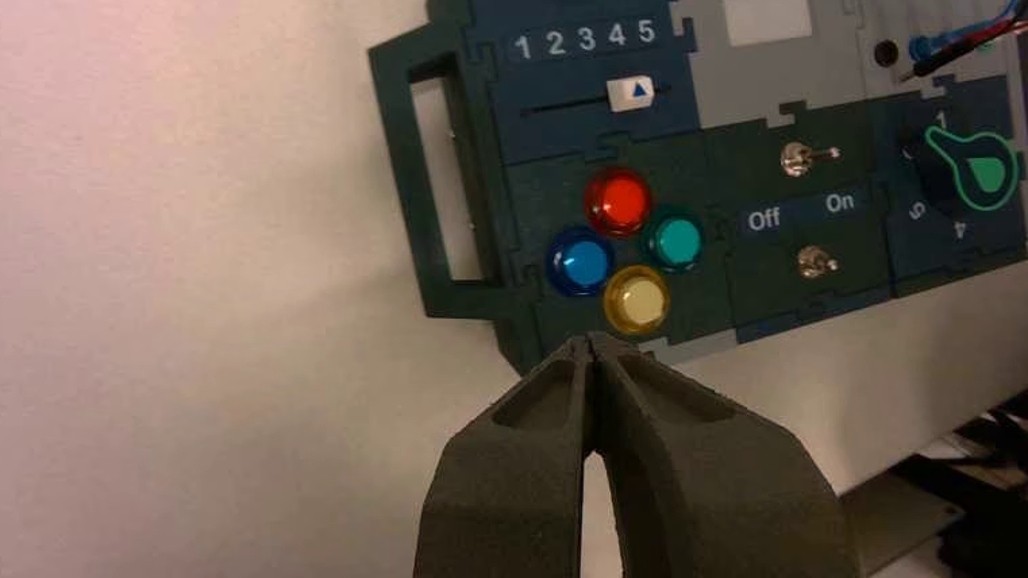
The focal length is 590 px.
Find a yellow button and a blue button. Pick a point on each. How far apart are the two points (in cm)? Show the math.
Yellow button: pixel (636, 301), depth ≈ 26.9 cm
Blue button: pixel (580, 262), depth ≈ 26.1 cm
Difference in the image plane ≈ 3.2 cm
Depth difference = 26.9 − 26.1 = 0.8 cm
Total distance = √(difference in the image plane² + depth difference²) = √(3.2² + 0.8²) = 3.3 cm
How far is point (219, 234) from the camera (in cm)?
30.9
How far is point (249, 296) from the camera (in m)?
0.31
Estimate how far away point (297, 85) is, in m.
0.31
